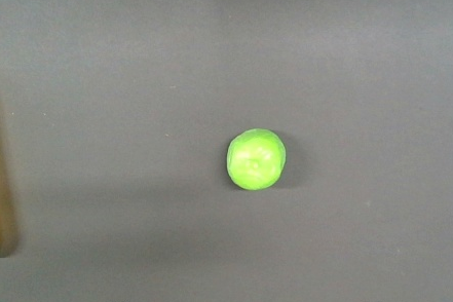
Question: How far does the apple lie from the point of view of this shot? (Unit: mm) A rough figure will do.
Answer: Looks like 472 mm.

Question: Measure the width of the apple from the image. (Unit: mm) A rough figure will do.
Answer: I'd say 73 mm.

